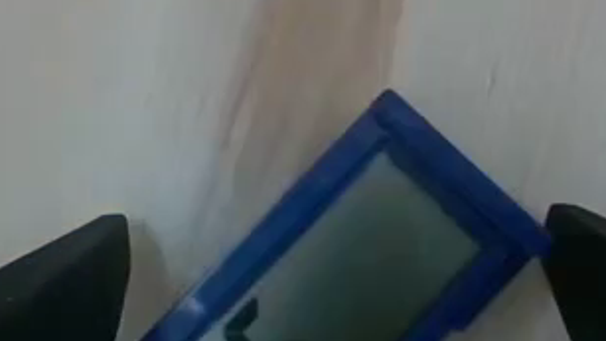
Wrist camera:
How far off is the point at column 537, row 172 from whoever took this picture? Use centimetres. The depth is 11.8 cm.
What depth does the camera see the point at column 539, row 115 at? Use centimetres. 11.9 cm, roughly.
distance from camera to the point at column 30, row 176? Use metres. Looks like 0.121 m.
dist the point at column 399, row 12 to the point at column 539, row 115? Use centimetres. Looks like 3.3 cm.
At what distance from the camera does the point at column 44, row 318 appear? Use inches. 3.0 in or so.
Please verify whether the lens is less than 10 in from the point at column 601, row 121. yes
